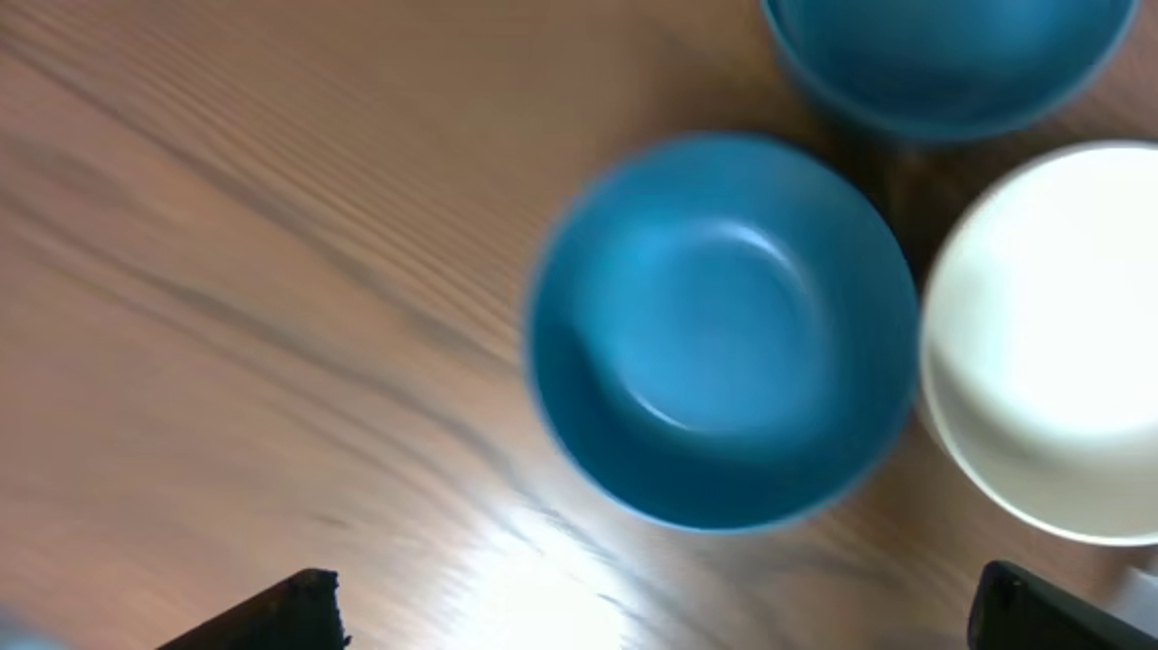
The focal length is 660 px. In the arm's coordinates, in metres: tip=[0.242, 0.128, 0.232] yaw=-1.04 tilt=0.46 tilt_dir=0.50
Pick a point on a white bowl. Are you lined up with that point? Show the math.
White bowl: at (1106, 356)
Going straight down, the gripper lands at: (634, 440)
Error right in the image: about 0.242 m
Error up in the image: about 0.042 m
Image right, in the arm's axes = (cos(yaw), sin(yaw)) = (cos(-1.04), sin(-1.04)) = (0.506, -0.862)
Image up, in the arm's axes = (-sin(yaw), cos(yaw)) = (0.862, 0.506)
Move = error right * image right + error up * image up = 0.242 * (0.506, -0.862) + 0.042 * (0.862, 0.506) = (0.159, -0.187) m
New position = tip + move = (0.242, 0.128) + (0.159, -0.187) = (0.401, -0.059) m
Distance to move = sqrt(0.159^2 + (-0.187)^2) = 0.245 m
Lined up (within 0.02 m)? 0.245 >= 0.02, so no
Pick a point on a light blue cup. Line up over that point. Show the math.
Light blue cup: at (722, 354)
Going straight down, the gripper lands at: (634, 440)
Error right in the image: about 0.043 m
Error up in the image: about 0.042 m
Image right, in the arm's axes = (cos(yaw), sin(yaw)) = (cos(-1.04), sin(-1.04)) = (0.506, -0.862)
Image up, in the arm's axes = (-sin(yaw), cos(yaw)) = (0.862, 0.506)
Move = error right * image right + error up * image up = 0.043 * (0.506, -0.862) + 0.042 * (0.862, 0.506) = (0.058, -0.016) m
New position = tip + move = (0.242, 0.128) + (0.058, -0.016) = (0.300, 0.112) m
Distance to move = sqrt(0.058^2 + (-0.016)^2) = 0.060 m
Lined up to begin with (within 0.02 m)? 0.060 >= 0.02, so no
